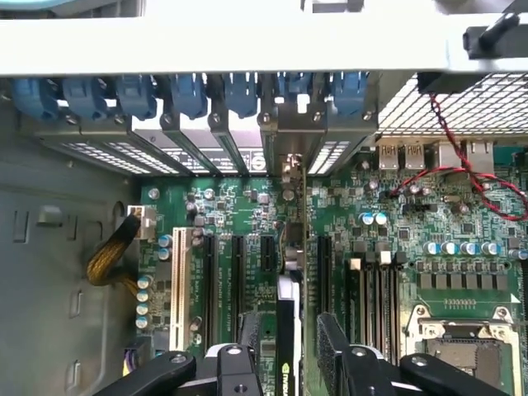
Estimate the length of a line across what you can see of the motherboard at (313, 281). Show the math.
Actual size ≈ 27.1 cm
Edges: (139, 281), (522, 281)
Size in the image = 522 − 139 = 383 px
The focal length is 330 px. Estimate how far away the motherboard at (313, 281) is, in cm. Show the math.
Depth = focal length × actual size / size in the image = 330 × 27.1 / 383 = 23.3 cm
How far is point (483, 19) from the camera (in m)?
0.091
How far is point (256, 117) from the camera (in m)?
0.132
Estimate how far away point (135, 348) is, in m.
0.211
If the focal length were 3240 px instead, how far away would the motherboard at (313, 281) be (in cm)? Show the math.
Depth = focal length × actual size / size in the image = 3240 × 27.1 / 383 = 229.3 cm
